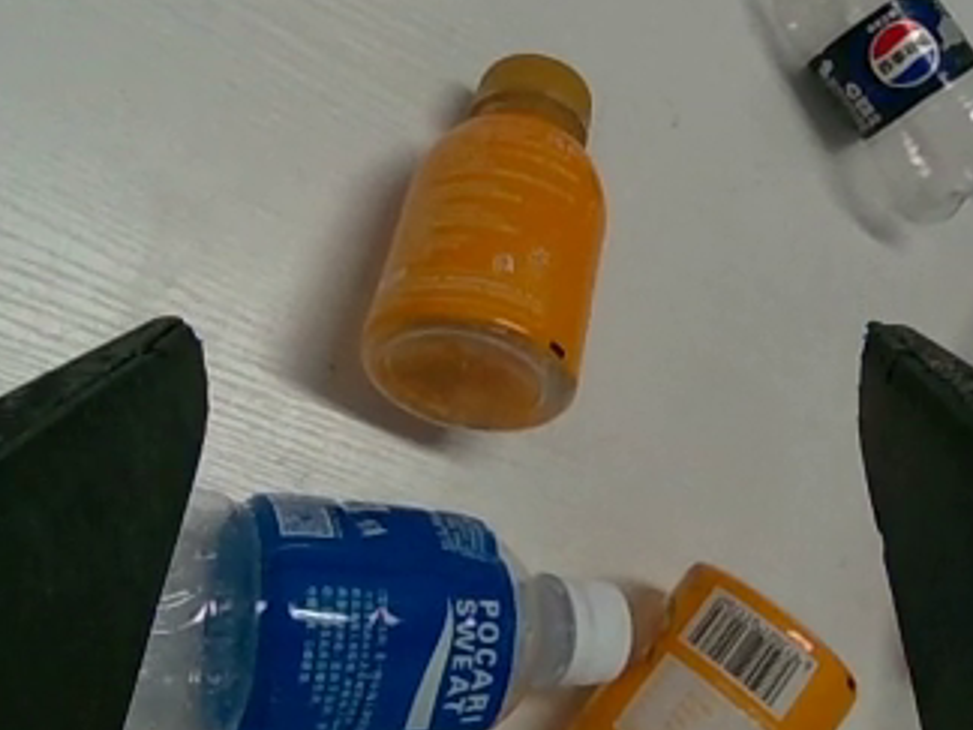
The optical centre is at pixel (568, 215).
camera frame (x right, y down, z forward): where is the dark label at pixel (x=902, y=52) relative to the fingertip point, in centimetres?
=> [13.6, -8.1, 31.3]
